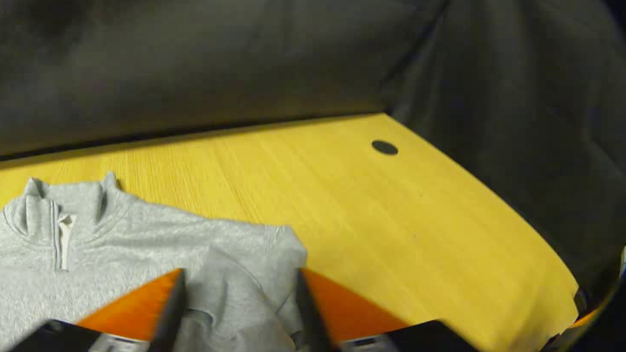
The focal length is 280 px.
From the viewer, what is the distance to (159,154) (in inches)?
13.36

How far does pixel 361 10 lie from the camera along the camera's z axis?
1.347 feet

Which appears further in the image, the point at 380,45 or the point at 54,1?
the point at 380,45

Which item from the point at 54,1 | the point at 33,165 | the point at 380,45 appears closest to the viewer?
the point at 54,1

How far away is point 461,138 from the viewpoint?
0.719 meters

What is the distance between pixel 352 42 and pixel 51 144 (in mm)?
546

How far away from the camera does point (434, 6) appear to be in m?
0.506

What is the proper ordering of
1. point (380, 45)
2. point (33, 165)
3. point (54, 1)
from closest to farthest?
point (54, 1), point (33, 165), point (380, 45)

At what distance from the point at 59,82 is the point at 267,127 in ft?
1.129

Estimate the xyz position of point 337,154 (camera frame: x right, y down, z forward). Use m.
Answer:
(0.039, -0.037, 0.431)

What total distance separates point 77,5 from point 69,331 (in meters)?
0.393

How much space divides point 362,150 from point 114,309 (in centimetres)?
42.7

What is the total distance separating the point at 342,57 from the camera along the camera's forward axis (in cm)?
45.4

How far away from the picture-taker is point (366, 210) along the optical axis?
1.138 feet

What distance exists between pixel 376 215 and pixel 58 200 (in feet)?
1.292

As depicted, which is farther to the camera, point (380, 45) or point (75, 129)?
point (380, 45)

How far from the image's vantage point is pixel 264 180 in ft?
1.130

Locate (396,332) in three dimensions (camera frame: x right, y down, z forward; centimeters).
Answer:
(3.5, 6.4, 8.2)

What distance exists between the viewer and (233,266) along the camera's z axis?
237mm

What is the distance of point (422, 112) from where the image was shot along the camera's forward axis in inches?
24.22

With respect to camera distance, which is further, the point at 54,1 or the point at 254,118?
the point at 254,118

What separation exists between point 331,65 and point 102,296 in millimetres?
498

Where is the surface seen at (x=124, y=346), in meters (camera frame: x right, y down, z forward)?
(-0.055, 0.066, 0.057)
